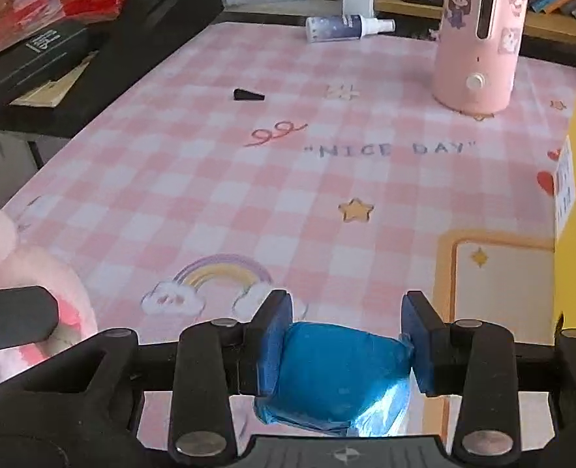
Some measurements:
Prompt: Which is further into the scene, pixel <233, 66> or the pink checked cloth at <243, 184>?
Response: Pixel <233, 66>

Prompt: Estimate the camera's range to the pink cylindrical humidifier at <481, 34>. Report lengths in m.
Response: Around 0.394 meters

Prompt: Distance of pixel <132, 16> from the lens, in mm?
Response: Around 584 millimeters

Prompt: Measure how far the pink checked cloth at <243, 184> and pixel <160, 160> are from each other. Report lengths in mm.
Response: Around 89 millimeters

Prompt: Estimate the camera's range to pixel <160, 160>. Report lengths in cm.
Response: Around 42.2 centimeters

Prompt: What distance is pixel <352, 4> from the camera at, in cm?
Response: Around 60.7 centimeters

